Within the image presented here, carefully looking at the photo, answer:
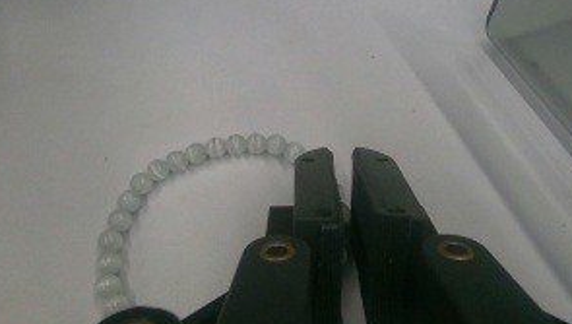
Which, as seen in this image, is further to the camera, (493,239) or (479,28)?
(479,28)

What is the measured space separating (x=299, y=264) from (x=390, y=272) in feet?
0.064

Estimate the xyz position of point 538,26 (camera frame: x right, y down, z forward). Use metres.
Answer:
(0.069, -0.037, 0.113)

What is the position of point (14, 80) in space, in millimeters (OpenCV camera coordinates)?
(-90, -27, 142)

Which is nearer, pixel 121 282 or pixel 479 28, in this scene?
pixel 121 282

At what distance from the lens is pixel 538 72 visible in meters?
0.121

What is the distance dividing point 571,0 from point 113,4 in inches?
5.82

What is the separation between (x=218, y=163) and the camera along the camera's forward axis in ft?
0.403

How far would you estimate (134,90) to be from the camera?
138mm

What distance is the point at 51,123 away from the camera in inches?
5.20

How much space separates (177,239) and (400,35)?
10.1 cm

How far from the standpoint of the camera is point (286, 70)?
14.0 cm

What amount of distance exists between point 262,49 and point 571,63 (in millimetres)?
91

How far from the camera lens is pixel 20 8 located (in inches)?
6.27

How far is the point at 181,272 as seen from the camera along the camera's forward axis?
4.22 inches

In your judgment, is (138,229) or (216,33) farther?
(216,33)

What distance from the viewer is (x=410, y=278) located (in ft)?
0.231

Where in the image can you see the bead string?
(179,162)
